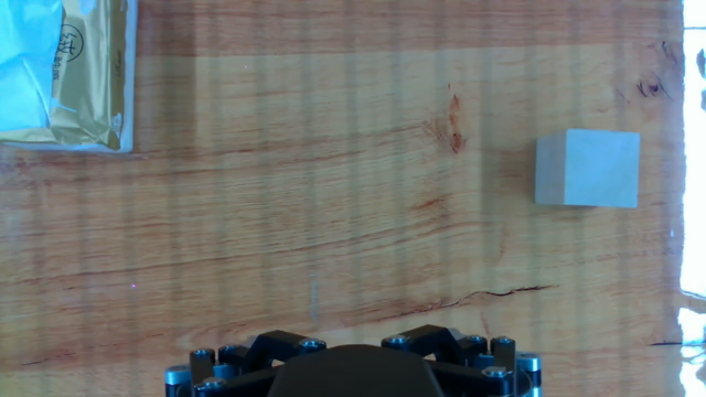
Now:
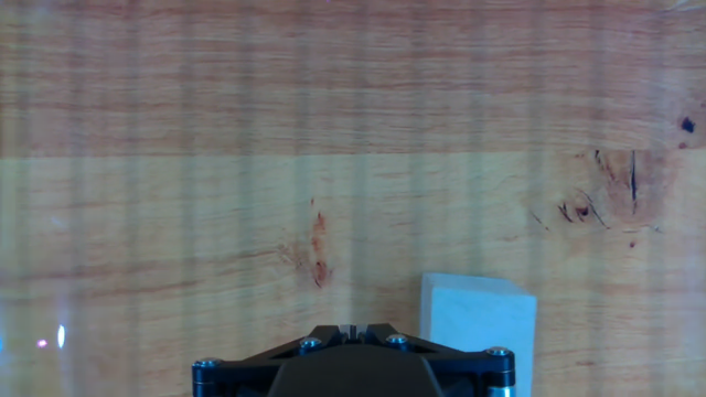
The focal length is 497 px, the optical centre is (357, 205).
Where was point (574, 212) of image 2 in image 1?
[648, 89]
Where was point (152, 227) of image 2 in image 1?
[323, 110]
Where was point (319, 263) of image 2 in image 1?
[455, 134]
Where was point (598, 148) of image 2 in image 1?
[664, 40]
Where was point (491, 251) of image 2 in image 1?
[588, 121]
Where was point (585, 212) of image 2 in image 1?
[655, 88]
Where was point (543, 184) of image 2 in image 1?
[625, 68]
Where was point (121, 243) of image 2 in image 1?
[299, 122]
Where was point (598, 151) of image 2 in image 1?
[664, 42]
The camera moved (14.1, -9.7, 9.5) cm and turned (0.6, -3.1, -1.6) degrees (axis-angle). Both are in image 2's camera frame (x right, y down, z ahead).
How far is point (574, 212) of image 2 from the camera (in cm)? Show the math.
Same point in image 1: (648, 89)
Lens distortion: small
With the camera's turn undone = (648, 89) rotated by (-0.6, 3.1, 1.6) degrees = (688, 99)
Parallax in x = 688 - 574 = 114 px
Pixels from centre = 688 - 357 = 331 px
Depth = (focal length * move right - pixels from centre * move ahead) / parallax = (497 * 14.1 - 331 * 9.5) / 114 = (7007.7 - 3144.5) / 114 = 3863.2 / 114 = 33.9 cm
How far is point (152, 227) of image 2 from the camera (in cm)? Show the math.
Same point in image 1: (323, 110)
Lens distortion: small
With the camera's turn undone = (323, 110) rotated by (-0.6, 3.1, 1.6) degrees = (353, 115)
Parallax in x = 353 - 152 = 201 px
Pixels from centre = 353 - 357 = -4 px
Depth = (focal length * move right - pixels from centre * move ahead) / parallax = (497 * 14.1 - (-4) * 9.5) / 201 = (7007.7 - (-38)) / 201 = 7045.7 / 201 = 35.1 cm
